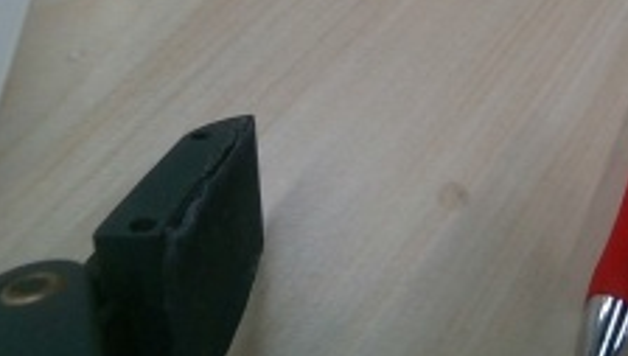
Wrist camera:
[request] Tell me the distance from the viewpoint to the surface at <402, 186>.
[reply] about 4.9 inches
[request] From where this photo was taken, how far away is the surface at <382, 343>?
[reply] about 4.3 inches
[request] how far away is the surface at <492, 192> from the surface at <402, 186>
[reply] about 0.7 inches
